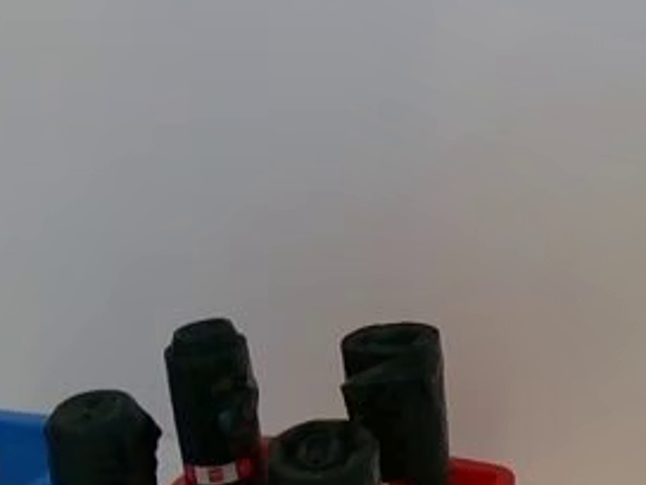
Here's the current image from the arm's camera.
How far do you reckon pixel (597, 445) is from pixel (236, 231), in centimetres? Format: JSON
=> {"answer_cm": 27.5}
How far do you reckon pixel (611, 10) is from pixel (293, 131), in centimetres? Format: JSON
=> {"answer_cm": 20.8}
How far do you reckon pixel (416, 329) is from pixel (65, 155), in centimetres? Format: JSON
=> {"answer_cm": 33.7}
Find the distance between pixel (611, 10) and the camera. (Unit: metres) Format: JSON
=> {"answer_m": 0.498}
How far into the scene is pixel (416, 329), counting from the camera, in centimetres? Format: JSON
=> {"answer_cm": 44.2}
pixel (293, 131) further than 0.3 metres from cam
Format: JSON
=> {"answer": true}
